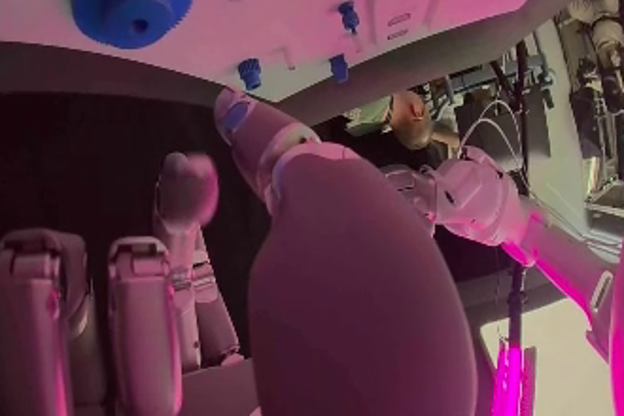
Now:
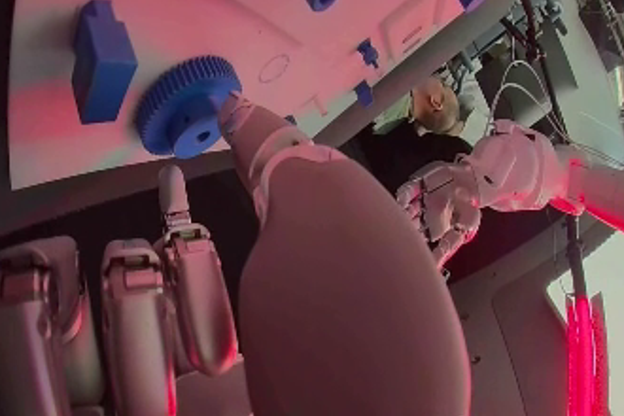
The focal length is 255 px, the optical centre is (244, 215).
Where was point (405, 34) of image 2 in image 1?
[392, 16]
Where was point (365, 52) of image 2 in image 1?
[346, 14]
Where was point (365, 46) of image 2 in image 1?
[347, 8]
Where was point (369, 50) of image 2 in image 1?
[350, 13]
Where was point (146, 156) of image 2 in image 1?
[83, 42]
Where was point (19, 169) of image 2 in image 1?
out of view
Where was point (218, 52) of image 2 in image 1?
out of view
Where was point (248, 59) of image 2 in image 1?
out of view
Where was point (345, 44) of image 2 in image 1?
out of view
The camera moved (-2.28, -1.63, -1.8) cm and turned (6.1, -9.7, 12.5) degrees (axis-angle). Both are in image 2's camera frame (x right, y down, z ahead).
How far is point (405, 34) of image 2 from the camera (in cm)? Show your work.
Same point in image 1: (392, 16)
Lens distortion: too large to triangulate
Depth by eye: about 19.2 cm
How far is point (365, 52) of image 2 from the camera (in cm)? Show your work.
Same point in image 1: (346, 14)
Lens distortion: too large to triangulate
Depth by eye: about 18.9 cm
